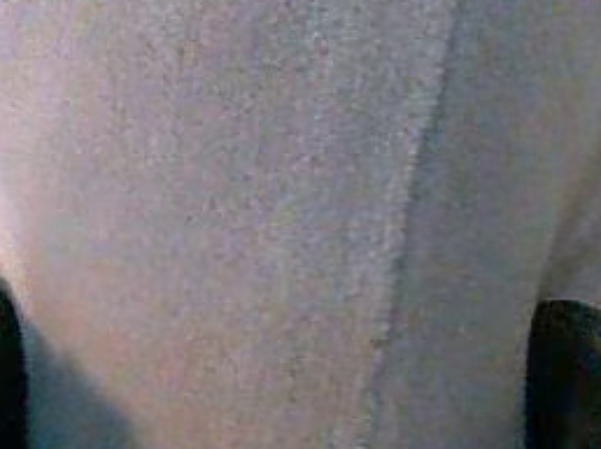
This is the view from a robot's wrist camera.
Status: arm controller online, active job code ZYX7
I'm checking: the point at (185, 56) further than 5.3 in from the camera? Yes or no? No.
How far is the point at (126, 101) from me, looking through this camera in inches? 3.0 in.
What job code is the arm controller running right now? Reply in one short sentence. The active job code is ZYX7.
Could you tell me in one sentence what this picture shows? It's a blurry close-up of a plain, pale greyish-pink surface that looks like fabric, with a raised edge or fold running down it and dark gripper tips at the lower corners.
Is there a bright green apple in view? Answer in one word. No
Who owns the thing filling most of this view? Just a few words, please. Can't tell from the photo.
